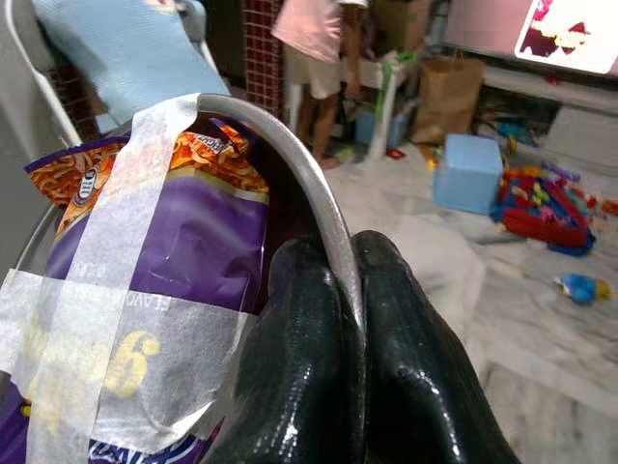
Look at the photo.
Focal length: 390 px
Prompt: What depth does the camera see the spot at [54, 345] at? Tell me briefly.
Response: The depth of the spot at [54, 345] is 10.9 cm.

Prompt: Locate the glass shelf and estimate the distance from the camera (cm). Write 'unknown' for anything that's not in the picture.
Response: unknown

